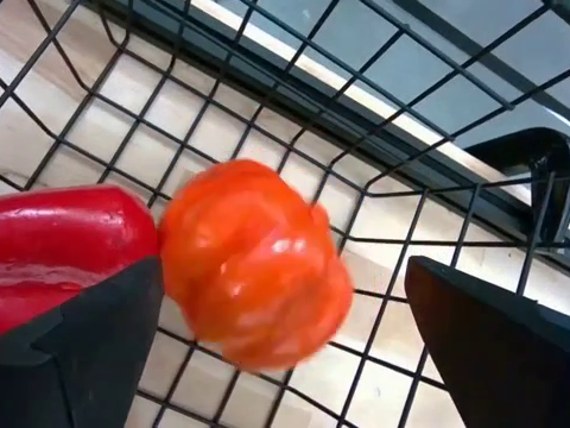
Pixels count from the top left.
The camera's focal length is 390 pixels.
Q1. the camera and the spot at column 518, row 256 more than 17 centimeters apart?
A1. Yes

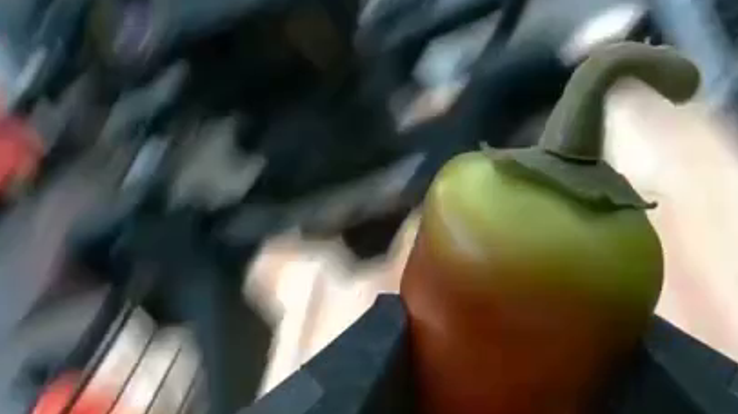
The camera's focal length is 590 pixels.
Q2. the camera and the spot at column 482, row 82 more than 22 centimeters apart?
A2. No

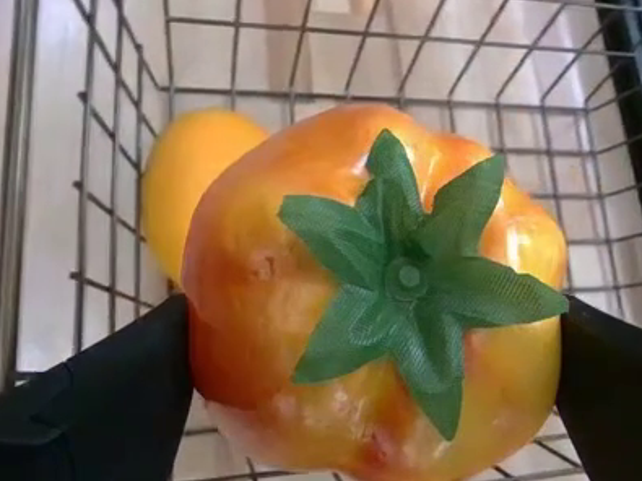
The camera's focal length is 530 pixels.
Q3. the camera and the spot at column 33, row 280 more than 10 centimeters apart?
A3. Yes

